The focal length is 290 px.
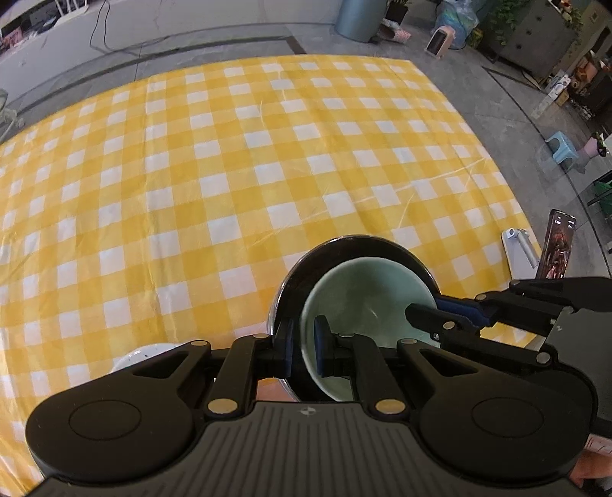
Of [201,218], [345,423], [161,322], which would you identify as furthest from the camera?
[201,218]

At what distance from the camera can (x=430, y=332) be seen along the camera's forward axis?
15.1 centimetres

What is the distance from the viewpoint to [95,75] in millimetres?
821

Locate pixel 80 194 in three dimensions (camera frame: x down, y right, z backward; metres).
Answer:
(-0.067, -0.247, -0.235)

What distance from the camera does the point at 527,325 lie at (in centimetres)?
12.8

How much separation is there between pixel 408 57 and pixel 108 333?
1.72 meters

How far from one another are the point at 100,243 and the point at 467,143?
50.2cm

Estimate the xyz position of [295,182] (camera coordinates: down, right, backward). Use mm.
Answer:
(-73, -12, -282)

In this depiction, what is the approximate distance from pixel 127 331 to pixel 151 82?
342mm

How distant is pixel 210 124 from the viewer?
0.30 metres

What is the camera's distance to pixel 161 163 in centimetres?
26.5

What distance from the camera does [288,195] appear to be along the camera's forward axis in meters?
0.28

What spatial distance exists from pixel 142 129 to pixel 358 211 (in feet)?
0.89

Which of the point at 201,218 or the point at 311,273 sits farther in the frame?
the point at 201,218

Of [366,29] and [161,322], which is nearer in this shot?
[161,322]

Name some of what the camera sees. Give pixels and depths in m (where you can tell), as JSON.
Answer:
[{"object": "yellow checked tablecloth", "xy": [229, 172], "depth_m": 0.274}, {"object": "larger black bowl", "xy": [301, 275], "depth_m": 0.143}, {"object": "phone", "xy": [556, 244]}, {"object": "pale green bowl", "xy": [363, 298], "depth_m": 0.166}, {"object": "white stand", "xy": [522, 249], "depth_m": 0.306}, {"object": "blue bin", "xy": [359, 17], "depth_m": 1.056}]

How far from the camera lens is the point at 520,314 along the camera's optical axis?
13.2cm

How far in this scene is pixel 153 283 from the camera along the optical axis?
0.723ft
